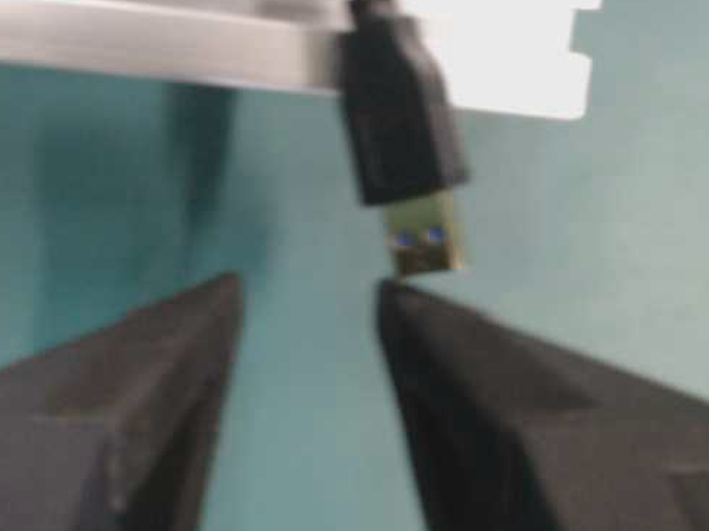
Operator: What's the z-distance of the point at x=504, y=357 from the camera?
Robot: 0.09 meters
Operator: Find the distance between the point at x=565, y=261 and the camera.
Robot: 0.19 meters
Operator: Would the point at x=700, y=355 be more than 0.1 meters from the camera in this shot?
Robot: yes
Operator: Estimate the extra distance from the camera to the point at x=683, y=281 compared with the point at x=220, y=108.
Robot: 0.03 meters
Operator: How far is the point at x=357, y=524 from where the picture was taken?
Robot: 0.19 meters
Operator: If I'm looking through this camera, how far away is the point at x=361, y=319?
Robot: 0.18 meters
